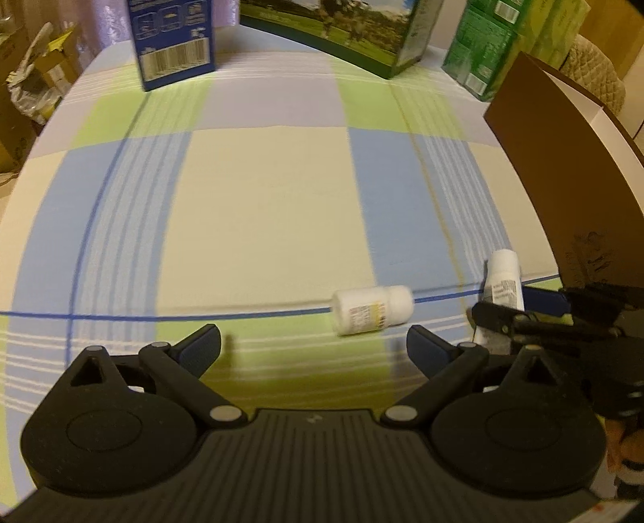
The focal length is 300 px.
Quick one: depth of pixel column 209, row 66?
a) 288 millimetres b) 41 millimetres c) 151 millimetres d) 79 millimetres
a) 288 millimetres
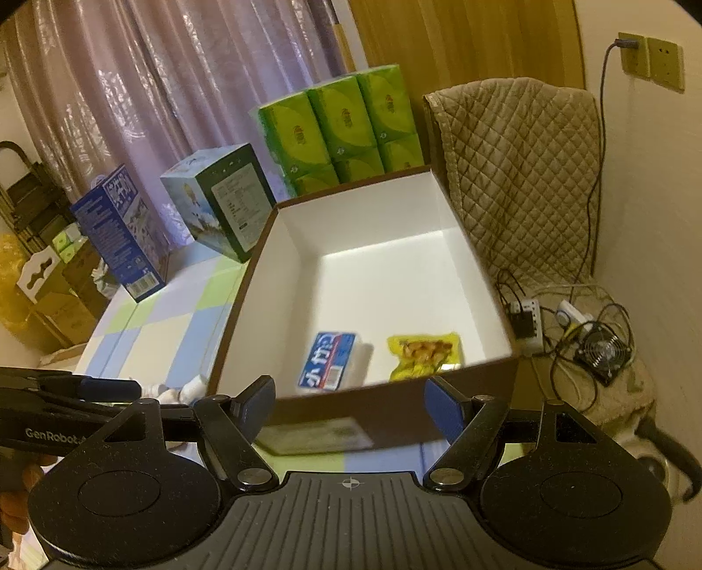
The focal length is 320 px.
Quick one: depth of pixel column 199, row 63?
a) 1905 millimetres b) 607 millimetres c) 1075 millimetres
c) 1075 millimetres
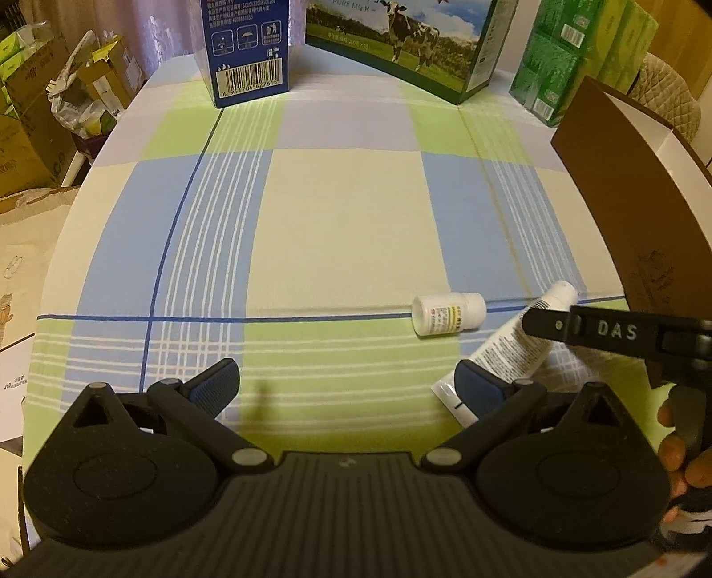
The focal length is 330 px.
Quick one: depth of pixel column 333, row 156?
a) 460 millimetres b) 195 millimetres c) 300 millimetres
c) 300 millimetres
